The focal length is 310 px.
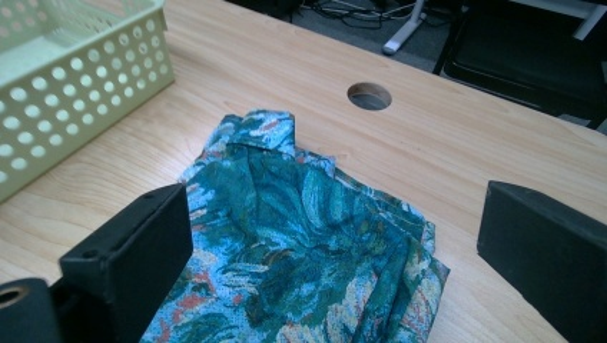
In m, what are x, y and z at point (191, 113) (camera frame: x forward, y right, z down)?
(0.315, -0.113, -0.059)

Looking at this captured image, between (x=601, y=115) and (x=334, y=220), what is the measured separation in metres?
0.948

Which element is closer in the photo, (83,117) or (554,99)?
(83,117)

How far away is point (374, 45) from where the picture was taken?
1.679 m

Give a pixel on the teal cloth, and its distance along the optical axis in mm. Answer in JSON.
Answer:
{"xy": [301, 250], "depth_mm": 210}

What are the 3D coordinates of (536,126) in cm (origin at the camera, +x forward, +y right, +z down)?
(33.3, 25.1, -4.8)

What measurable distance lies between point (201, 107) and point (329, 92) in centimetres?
14.0

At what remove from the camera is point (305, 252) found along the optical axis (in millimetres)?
211

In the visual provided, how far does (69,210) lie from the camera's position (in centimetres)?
24.0

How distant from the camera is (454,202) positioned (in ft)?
0.873

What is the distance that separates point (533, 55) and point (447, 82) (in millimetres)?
724

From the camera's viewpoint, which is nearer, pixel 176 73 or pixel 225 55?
pixel 176 73

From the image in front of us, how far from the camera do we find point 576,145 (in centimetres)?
31.9

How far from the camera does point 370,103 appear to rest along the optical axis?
357mm

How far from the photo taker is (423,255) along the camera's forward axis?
0.199m

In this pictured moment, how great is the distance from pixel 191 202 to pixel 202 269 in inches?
1.87

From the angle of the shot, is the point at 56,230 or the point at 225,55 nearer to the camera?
the point at 56,230

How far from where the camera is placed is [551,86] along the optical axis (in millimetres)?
800
